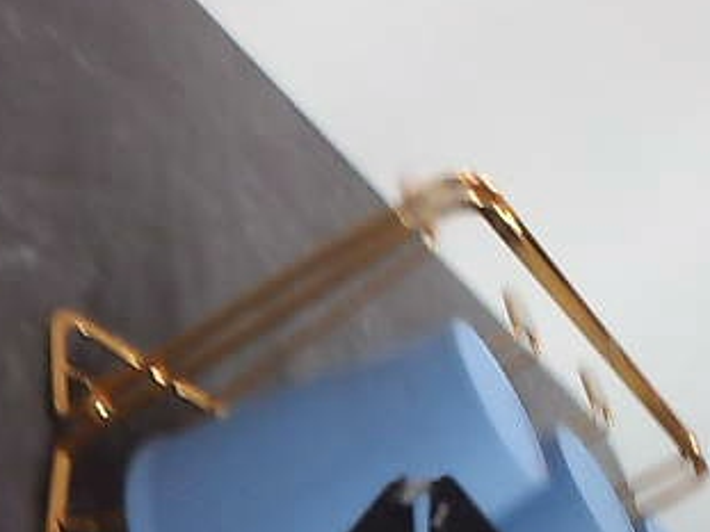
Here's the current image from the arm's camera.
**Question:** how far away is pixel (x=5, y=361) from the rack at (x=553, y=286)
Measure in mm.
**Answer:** 198 mm

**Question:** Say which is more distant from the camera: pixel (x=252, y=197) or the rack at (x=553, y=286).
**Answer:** pixel (x=252, y=197)

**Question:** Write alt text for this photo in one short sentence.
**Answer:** Two blue, cup-like objects beside a gold wire rack on a dark grey surface, seen at a tilt.

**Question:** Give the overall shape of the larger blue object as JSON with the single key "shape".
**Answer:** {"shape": "cylinder"}

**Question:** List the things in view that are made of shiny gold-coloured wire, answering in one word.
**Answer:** Rack

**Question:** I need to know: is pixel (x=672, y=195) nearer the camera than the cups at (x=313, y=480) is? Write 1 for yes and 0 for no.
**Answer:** 0

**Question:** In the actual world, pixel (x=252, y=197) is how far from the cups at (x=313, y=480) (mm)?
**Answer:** 390 mm

